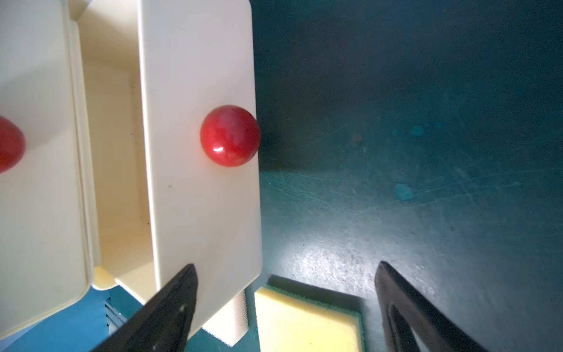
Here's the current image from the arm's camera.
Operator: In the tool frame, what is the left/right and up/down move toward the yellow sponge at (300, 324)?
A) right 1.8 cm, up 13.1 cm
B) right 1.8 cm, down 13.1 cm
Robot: B
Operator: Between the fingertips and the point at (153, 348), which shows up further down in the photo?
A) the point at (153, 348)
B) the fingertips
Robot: A
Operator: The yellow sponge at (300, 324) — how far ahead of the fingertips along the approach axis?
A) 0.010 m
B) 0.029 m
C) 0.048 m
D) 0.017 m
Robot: C
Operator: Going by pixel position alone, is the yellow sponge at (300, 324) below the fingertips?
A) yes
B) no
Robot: A
